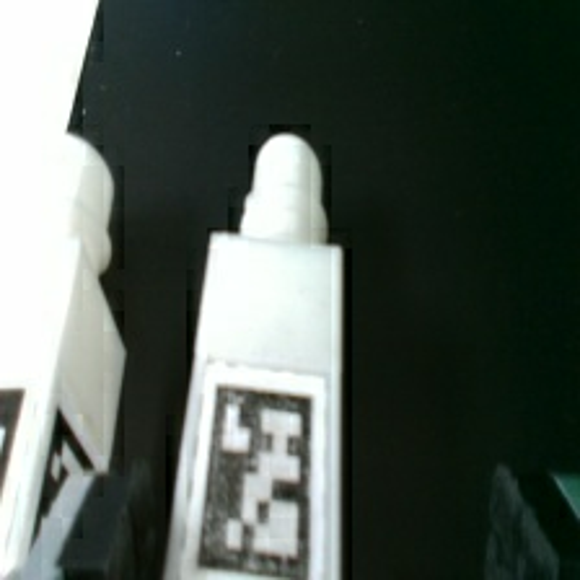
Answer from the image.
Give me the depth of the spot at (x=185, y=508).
2.9 inches
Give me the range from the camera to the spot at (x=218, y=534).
2.8 inches
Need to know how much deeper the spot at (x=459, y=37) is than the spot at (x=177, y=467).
2.3 inches
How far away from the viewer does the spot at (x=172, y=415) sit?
4.5 inches
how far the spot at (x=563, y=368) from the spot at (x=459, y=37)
3.4 inches
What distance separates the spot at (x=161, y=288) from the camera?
5.0 inches
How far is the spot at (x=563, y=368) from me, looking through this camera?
4.6 inches
